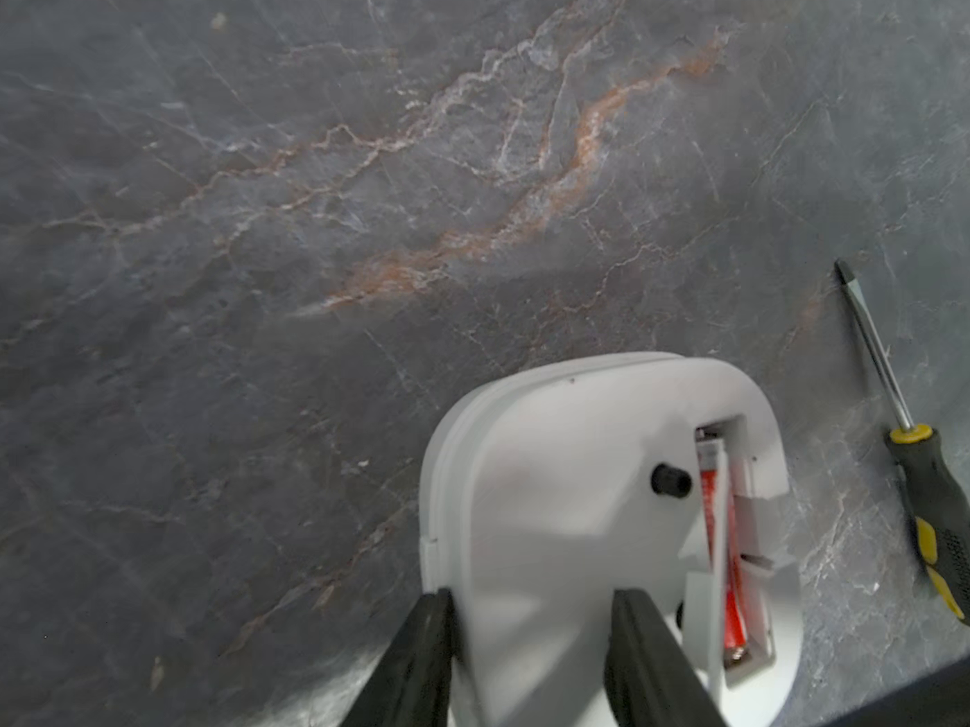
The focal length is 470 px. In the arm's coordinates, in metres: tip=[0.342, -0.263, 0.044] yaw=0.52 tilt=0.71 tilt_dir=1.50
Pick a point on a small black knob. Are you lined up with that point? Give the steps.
Small black knob: at (671, 481)
Spot straight below the gripper: (525, 622)
Error right in the image ≈ 0.032 m
Error up in the image ≈ 0.026 m
Image right, in the arm's axes = (cos(yaw), sin(yaw)) = (cos(0.52), sin(0.52)) = (0.868, 0.497)
Image up, in the arm's axes = (-sin(yaw), cos(yaw)) = (-0.497, 0.868)
Move = error right · image right + error up · image up = 0.032 · (0.868, 0.497) + 0.026 · (-0.497, 0.868) = (0.015, 0.038) m
New position = tip + move = (0.342, -0.263) + (0.015, 0.038) = (0.357, -0.225) m
Length of the move = √(0.015² + 0.038²) = 0.041 m
Lined up (within 0.02 m)? 0.041 ≥ 0.02, so no
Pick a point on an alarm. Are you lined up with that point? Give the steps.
Alarm: at (560, 490)
Spot straight below the gripper: (525, 622)
Error right in the image ≈ 0.005 m
Error up in the image ≈ 0.025 m
Image right, in the arm's axes = (cos(yaw), sin(yaw)) = (cos(0.52), sin(0.52)) = (0.868, 0.497)
Image up, in the arm's axes = (-sin(yaw), cos(yaw)) = (-0.497, 0.868)
Move = error right · image right + error up · image up = 0.005 · (0.868, 0.497) + 0.025 · (-0.497, 0.868) = (-0.008, 0.024) m
New position = tip + move = (0.342, -0.263) + (-0.008, 0.024) = (0.334, -0.239) m
Length of the move = √((-0.008)² + 0.024²) = 0.025 m
Lined up (within 0.02 m)? 0.025 ≥ 0.02, so no
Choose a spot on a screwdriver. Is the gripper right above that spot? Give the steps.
Screwdriver: at (949, 540)
Spot straight below the gripper: (525, 622)
Error right in the image ≈ 0.199 m
Error up in the image ≈ -0.011 m (measured parallel to the ground, though from here the point appears above the landing spot)
Image right, in the arm's axes = (cos(yaw), sin(yaw)) = (cos(0.52), sin(0.52)) = (0.868, 0.497)
Image up, in the arm's axes = (-sin(yaw), cos(yaw)) = (-0.497, 0.868)
Move = error right · image right + error up · image up = 0.199 · (0.868, 0.497) + (-0.011) · (-0.497, 0.868) = (0.178, 0.089) m
New position = tip + move = (0.342, -0.263) + (0.178, 0.089) = (0.520, -0.174) m
Length of the move = √(0.178² + 0.089²) = 0.199 m
Lined up (within 0.02 m)? 0.199 ≥ 0.02, so no
